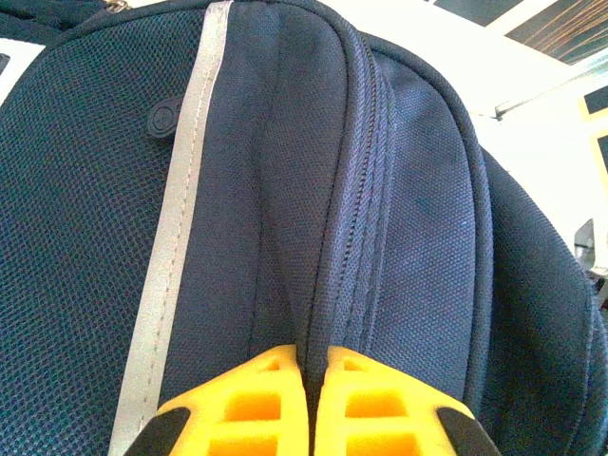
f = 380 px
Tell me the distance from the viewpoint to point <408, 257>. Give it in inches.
about 4.0 inches
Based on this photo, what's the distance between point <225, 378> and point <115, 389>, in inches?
about 1.8 inches
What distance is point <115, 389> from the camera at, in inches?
about 3.9 inches
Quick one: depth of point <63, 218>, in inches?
about 4.5 inches
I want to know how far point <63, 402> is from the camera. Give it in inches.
about 4.0 inches
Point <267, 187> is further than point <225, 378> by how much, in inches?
about 1.1 inches
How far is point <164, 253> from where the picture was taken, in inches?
about 4.1 inches
